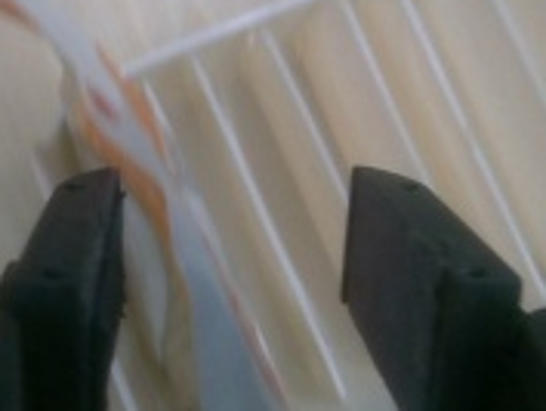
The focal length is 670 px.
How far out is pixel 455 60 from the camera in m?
0.259

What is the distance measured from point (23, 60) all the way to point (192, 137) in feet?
0.264

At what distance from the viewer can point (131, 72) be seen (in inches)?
11.12

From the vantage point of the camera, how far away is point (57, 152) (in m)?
0.275

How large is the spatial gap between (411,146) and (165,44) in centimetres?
11.2

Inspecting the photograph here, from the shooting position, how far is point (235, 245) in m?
0.288

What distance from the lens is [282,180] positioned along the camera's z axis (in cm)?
29.2

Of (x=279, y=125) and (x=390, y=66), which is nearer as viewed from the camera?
(x=390, y=66)

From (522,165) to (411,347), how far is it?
197 millimetres

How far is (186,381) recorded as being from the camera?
0.279 metres

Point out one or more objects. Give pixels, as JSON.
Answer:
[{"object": "orange-and-white packet", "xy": [140, 190]}]

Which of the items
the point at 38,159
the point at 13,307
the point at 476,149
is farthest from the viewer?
the point at 38,159

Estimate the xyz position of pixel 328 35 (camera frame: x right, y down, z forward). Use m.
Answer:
(0.021, -0.067, 0.266)

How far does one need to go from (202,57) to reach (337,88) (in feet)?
0.202

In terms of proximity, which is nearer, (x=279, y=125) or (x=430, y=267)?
(x=430, y=267)

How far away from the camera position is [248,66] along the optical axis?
0.292 meters

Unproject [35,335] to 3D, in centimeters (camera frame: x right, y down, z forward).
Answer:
(-2.6, 1.4, 7.1)

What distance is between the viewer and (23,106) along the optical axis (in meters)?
0.273
